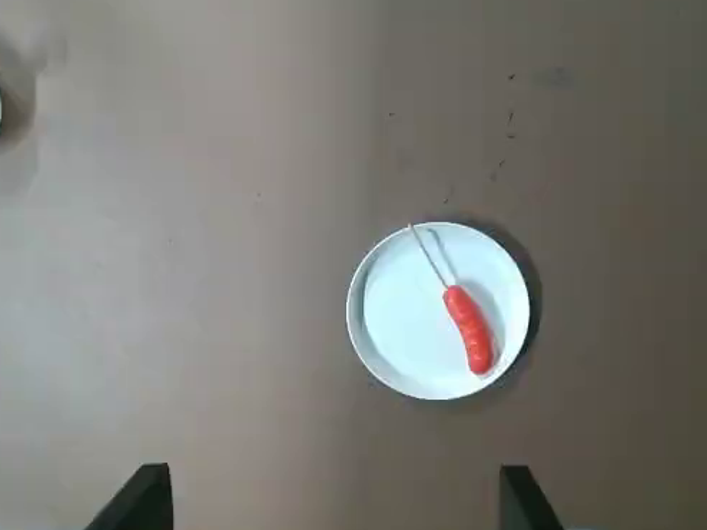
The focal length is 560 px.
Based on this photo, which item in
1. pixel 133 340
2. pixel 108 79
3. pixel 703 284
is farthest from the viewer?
pixel 133 340

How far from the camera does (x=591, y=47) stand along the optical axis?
0.518 meters

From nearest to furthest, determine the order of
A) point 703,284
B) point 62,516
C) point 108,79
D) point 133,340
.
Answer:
point 703,284 → point 108,79 → point 133,340 → point 62,516

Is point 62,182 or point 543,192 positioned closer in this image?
point 543,192

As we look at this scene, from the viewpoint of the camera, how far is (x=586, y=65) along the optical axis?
521mm

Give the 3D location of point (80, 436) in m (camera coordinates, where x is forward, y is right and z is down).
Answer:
(0.639, -0.313, 0.197)

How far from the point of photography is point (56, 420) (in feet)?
2.097

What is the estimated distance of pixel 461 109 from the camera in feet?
1.773

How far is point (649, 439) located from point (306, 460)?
36.6 centimetres

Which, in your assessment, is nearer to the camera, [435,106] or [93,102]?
[435,106]

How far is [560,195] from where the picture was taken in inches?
21.30

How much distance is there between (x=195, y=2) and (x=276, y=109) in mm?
131

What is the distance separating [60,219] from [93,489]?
1.028 ft

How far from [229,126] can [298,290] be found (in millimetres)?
181

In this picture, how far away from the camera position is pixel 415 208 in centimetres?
55.9

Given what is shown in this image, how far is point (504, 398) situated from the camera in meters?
0.577

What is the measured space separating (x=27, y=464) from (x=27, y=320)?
17.6 centimetres

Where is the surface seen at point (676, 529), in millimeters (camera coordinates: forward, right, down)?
(575, 347, 284)

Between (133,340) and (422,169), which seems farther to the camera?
(133,340)

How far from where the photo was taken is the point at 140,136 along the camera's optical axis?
0.581 metres

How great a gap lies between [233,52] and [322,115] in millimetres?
108

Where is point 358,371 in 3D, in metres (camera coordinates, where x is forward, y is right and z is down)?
(0.590, 0.006, 0.114)

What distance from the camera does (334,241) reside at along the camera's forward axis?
0.574m
